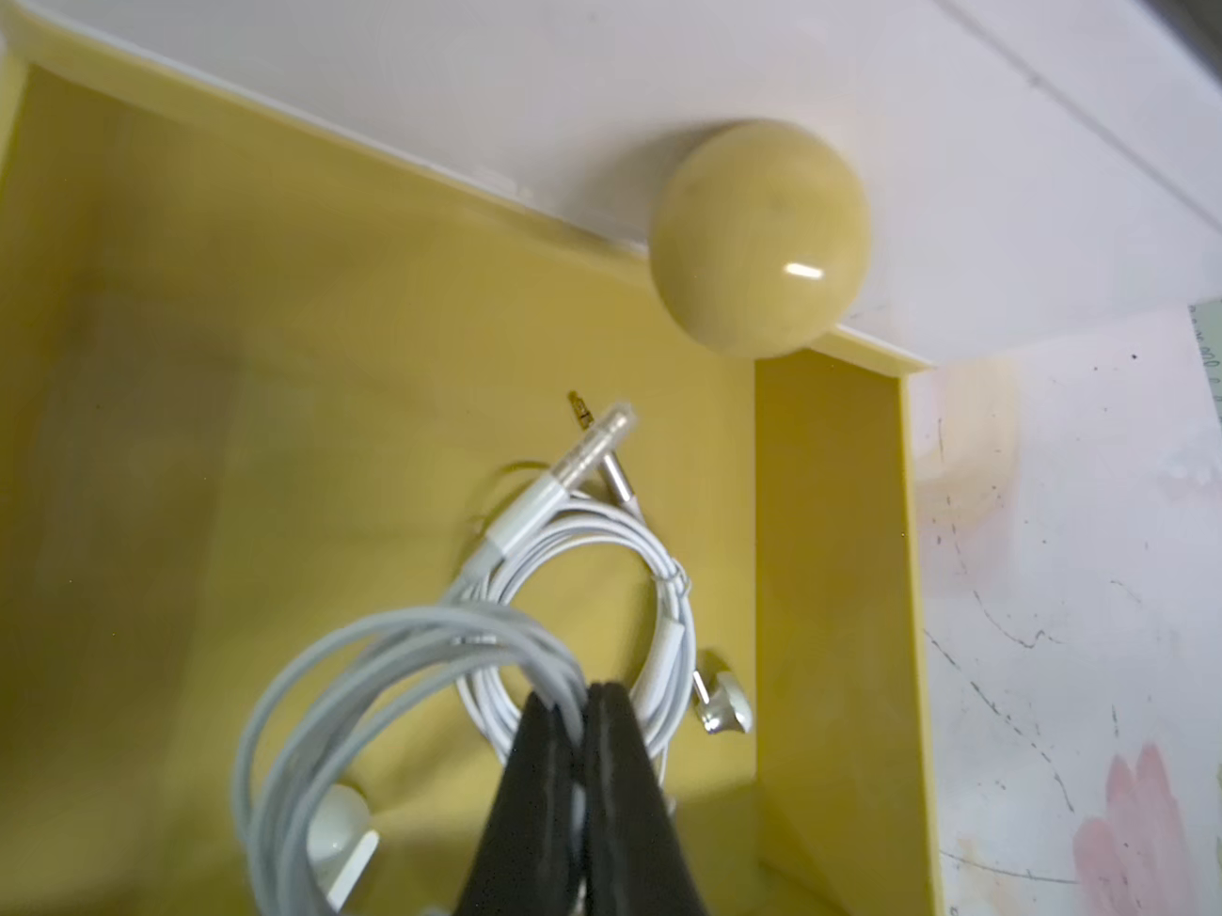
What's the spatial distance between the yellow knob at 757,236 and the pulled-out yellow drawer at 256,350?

Roughly 4.6 in

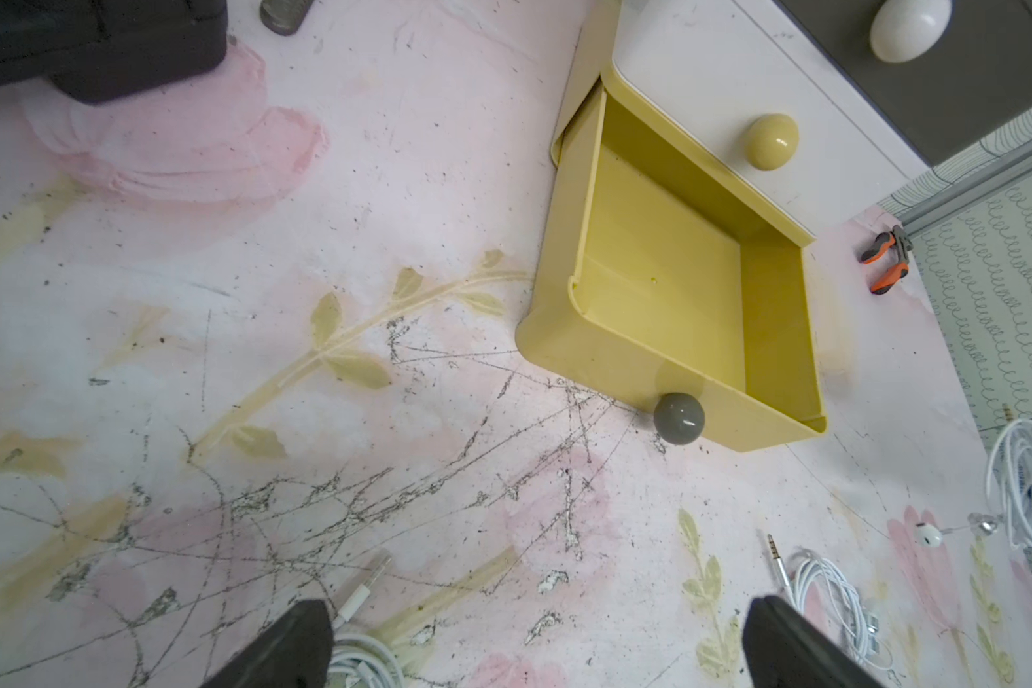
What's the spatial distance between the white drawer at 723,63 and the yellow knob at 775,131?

Roughly 1.8 in

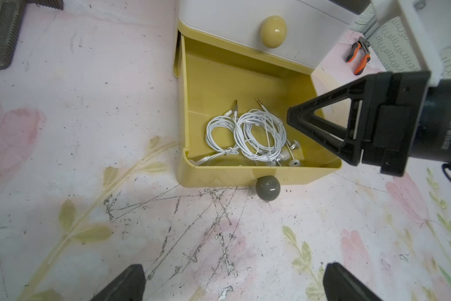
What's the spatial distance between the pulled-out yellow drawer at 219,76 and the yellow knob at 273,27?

Roughly 4.5 in

